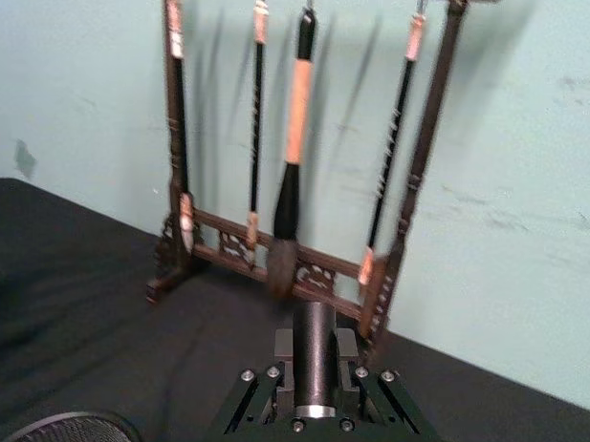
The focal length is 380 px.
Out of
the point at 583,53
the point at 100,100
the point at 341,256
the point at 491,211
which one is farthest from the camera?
the point at 100,100

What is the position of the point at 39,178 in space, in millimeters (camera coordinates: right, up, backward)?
(-470, 78, -690)

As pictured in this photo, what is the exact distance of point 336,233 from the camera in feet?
1.362

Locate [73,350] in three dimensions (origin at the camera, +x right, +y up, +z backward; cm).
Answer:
(-22.0, -12.9, -37.2)

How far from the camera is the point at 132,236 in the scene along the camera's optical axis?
1.849ft

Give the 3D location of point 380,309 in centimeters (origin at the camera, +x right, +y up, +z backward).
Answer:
(7.6, -7.9, -33.4)

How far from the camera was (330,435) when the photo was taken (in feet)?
0.324

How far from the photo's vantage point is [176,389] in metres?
0.343

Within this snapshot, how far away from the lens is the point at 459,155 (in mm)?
320

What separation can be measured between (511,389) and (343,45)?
36.6 cm

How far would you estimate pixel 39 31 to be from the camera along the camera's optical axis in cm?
53.2

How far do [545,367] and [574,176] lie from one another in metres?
0.190

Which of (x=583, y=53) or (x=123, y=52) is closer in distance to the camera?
(x=583, y=53)

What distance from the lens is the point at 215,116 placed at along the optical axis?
43.7 cm

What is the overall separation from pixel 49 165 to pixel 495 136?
693mm

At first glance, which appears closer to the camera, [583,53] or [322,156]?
[583,53]

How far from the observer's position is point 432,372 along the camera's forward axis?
1.243 feet

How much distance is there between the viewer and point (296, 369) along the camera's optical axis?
146 millimetres

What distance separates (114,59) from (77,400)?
403mm

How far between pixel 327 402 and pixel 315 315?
33mm

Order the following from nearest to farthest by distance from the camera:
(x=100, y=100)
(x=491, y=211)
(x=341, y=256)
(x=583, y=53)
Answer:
(x=583, y=53) → (x=491, y=211) → (x=341, y=256) → (x=100, y=100)

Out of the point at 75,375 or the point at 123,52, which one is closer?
the point at 75,375

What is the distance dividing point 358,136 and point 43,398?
1.202 ft
